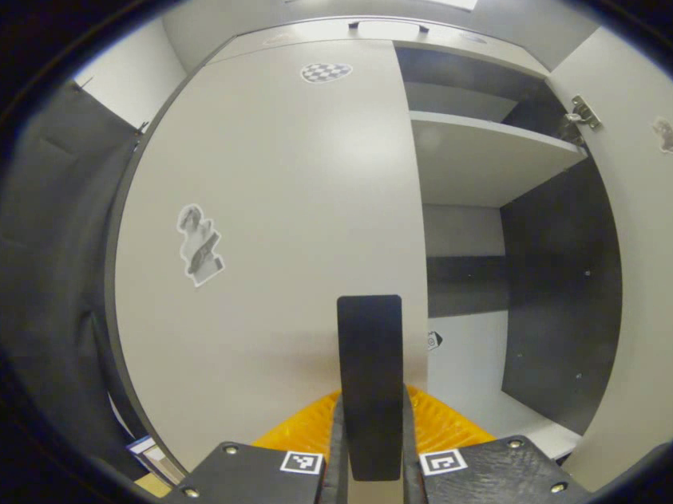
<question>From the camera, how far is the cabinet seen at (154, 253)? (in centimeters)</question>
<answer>15.8 cm</answer>
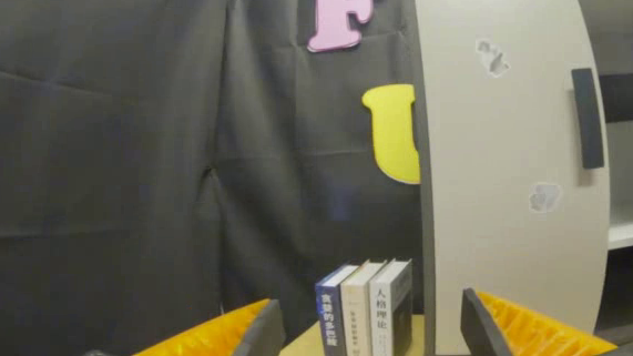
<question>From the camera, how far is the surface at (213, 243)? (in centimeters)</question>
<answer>109.8 cm</answer>
